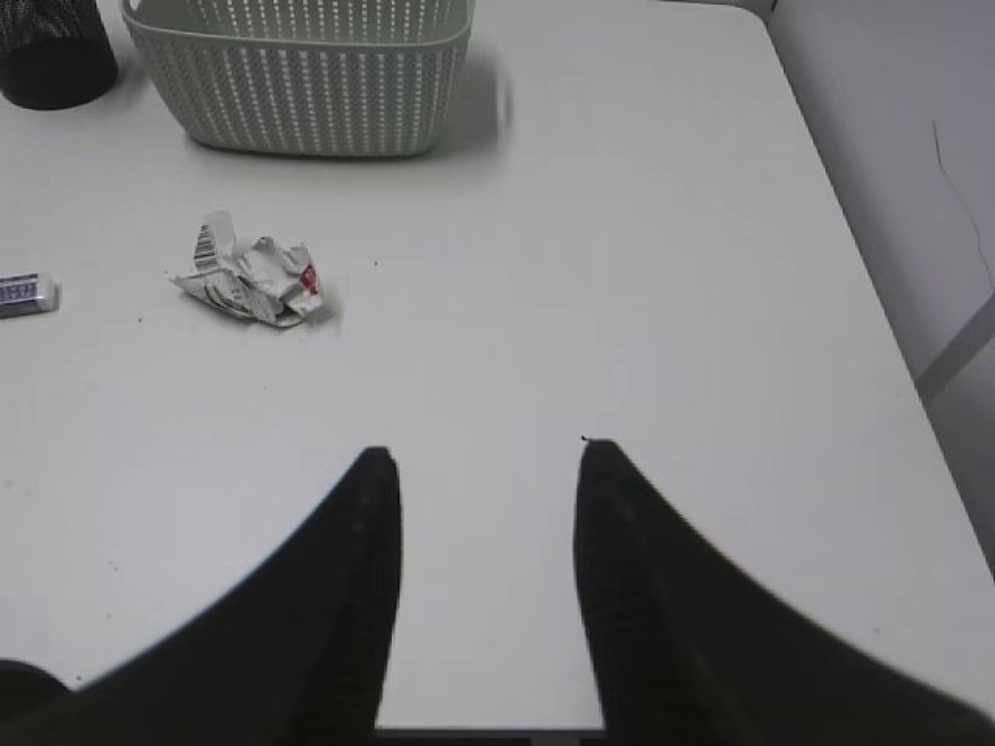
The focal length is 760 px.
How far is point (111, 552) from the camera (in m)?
0.336
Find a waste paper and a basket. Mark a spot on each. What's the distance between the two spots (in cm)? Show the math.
Waste paper: at (251, 278), depth ≈ 41.1 cm
Basket: at (297, 94), depth ≈ 45.6 cm
Offset across the image ≈ 11.5 cm
Depth offset = 45.6 - 41.1 = 4.5 cm
Straight-line distance = sqrt(offset across the image^2 + depth offset^2) = sqrt(11.5^2 + 4.5^2) = 12.3 cm
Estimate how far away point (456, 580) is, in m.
0.339
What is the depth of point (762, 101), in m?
0.580
